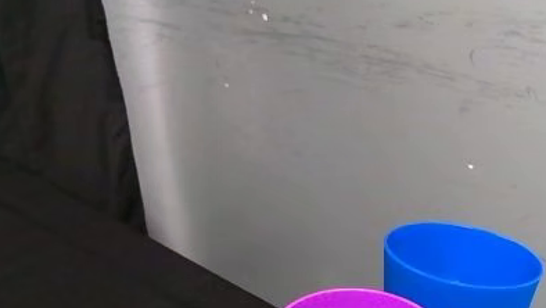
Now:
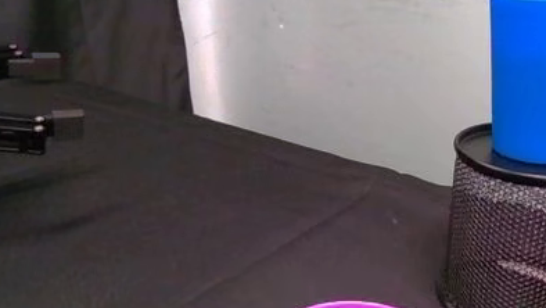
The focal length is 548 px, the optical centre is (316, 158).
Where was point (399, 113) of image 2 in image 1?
[350, 190]
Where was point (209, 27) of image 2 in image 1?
[155, 76]
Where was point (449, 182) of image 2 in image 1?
hidden
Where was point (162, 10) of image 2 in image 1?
[98, 65]
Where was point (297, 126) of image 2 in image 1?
[246, 190]
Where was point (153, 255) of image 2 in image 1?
out of view
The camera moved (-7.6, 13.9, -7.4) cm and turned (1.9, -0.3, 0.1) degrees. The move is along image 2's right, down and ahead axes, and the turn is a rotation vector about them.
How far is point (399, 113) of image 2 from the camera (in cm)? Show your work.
Same point in image 1: (350, 190)
Lens distortion: small
Without the rotation = (350, 190) rotated by (-1.9, 0.3, -0.1) degrees = (353, 208)
Disparity in y = 208 - 113 = 95 px
Pixels from centre = 208 - 158 = 50 px
Depth = (focal length * move down - pixels from centre * move ahead) / disparity = (548 * 13.9 - 50 * (-7.4)) / 95 = (7617.2 - (-370)) / 95 = 7987.2 / 95 = 84.1 cm
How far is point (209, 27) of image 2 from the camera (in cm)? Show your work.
Same point in image 1: (155, 76)
Lens distortion: small
Without the rotation = (155, 76) rotated by (-1.9, 0.3, -0.1) degrees = (159, 95)
Disparity in y = 95 - 27 = 68 px
Pixels from centre = 95 - 158 = -63 px
Depth = (focal length * move down - pixels from centre * move ahead) / disparity = (548 * 13.9 - (-63) * (-7.4)) / 68 = (7617.2 - 466.2) / 68 = 7151 / 68 = 105.2 cm
